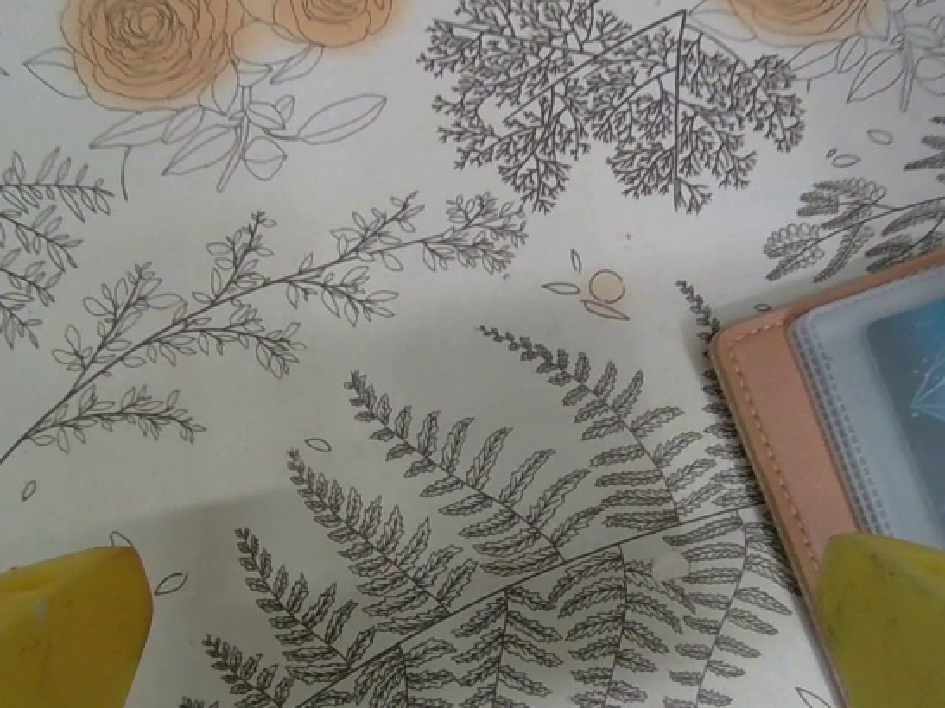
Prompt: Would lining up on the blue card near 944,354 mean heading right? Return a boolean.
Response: True

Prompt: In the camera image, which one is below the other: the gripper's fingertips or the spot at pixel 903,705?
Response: The spot at pixel 903,705

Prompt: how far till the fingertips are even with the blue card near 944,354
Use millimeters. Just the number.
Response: 49

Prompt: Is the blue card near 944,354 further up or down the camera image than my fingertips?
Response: Up

